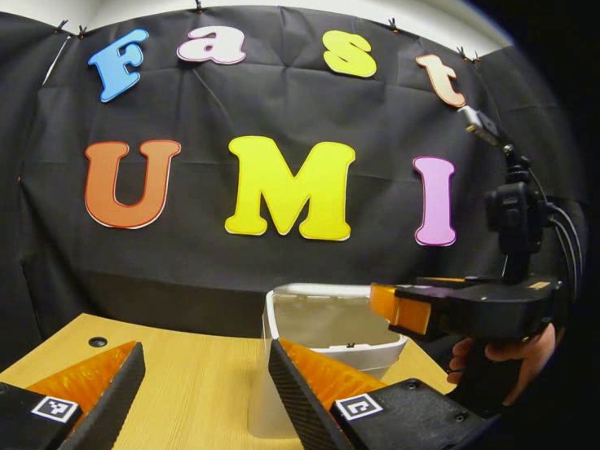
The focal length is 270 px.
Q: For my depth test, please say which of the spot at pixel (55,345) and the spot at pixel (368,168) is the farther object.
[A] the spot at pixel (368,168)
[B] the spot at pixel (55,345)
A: [A] the spot at pixel (368,168)
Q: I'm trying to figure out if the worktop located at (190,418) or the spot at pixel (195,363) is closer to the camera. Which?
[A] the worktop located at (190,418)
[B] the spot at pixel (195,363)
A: [A] the worktop located at (190,418)
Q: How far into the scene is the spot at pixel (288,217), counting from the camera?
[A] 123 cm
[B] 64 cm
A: [B] 64 cm
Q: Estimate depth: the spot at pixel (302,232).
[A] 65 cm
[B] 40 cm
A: [A] 65 cm
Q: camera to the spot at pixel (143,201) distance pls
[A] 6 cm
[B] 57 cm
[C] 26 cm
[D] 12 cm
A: [B] 57 cm
